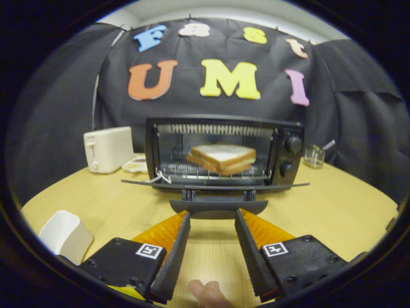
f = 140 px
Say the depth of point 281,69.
about 65.4 cm

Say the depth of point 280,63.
about 64.9 cm

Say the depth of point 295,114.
about 69.1 cm

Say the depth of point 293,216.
about 19.4 cm

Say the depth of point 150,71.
about 64.7 cm

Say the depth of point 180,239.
about 8.8 cm

